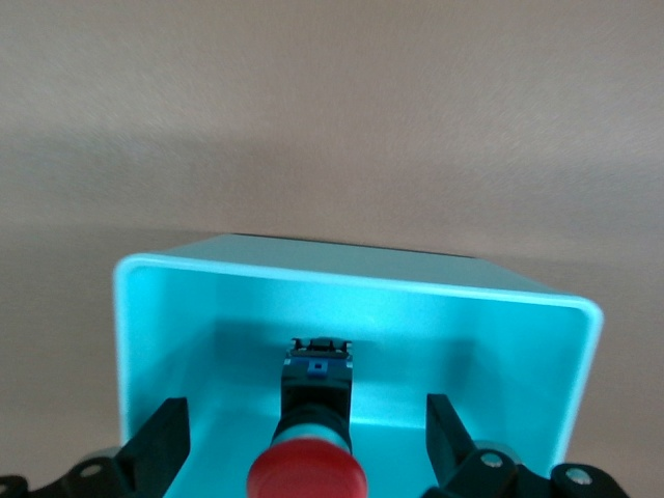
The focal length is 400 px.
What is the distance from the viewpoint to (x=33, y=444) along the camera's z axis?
0.209 metres

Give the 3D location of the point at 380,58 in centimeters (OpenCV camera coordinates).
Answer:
(1.9, -8.0, 16.5)

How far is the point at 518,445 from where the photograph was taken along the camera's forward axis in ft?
0.487

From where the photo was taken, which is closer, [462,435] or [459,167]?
[462,435]

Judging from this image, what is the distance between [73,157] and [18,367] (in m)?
0.111

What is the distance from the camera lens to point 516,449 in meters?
0.150

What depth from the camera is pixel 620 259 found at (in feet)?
0.608

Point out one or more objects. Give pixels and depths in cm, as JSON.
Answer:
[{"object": "red button", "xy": [308, 472], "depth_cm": 12.0}]

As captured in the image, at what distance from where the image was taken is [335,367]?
0.167m

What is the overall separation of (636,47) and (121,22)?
210 millimetres

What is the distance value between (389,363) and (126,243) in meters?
0.137

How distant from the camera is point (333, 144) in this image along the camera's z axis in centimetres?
17.3

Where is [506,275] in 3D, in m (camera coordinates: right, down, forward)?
(0.064, 0.008, 0.148)

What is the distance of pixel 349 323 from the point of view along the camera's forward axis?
19.3 centimetres

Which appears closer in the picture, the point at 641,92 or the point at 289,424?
the point at 289,424

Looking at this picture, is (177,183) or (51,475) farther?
(51,475)

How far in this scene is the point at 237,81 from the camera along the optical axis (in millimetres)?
168

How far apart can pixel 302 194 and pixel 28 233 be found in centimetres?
12.8
